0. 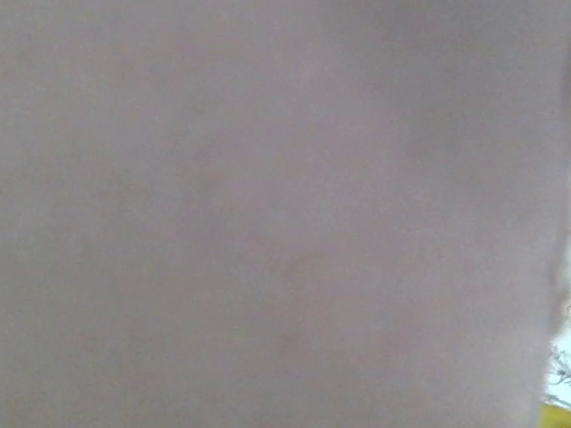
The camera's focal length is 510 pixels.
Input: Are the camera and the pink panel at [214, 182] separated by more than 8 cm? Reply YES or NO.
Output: YES
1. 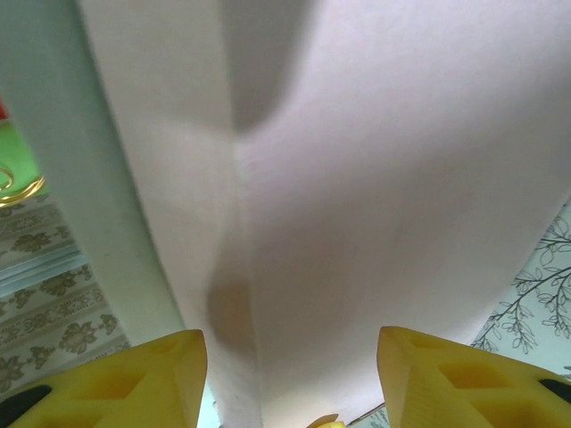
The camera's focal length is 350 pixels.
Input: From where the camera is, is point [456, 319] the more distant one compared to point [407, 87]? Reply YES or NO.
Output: YES
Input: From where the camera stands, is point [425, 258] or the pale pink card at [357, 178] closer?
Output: the pale pink card at [357, 178]
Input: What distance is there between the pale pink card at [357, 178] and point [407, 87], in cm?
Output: 2.0 cm
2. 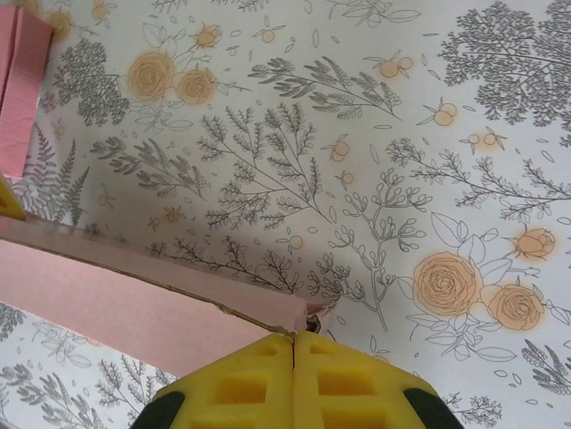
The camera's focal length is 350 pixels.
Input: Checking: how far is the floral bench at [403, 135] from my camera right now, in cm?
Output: 22.7 cm
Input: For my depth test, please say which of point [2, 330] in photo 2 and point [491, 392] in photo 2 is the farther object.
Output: point [2, 330] in photo 2
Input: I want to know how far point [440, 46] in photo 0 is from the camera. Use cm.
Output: 12.3 cm
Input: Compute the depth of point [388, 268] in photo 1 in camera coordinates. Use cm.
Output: 10.4 cm
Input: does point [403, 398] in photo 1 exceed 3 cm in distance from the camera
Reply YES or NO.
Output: YES
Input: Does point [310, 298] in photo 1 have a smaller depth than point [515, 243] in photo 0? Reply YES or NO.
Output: YES
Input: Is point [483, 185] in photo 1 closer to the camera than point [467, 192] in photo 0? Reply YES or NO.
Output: YES
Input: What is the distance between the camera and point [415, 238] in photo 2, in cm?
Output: 22.2 cm
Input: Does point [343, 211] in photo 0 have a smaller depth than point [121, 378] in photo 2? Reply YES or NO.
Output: YES
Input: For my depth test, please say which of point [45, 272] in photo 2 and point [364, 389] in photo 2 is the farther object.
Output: point [45, 272] in photo 2
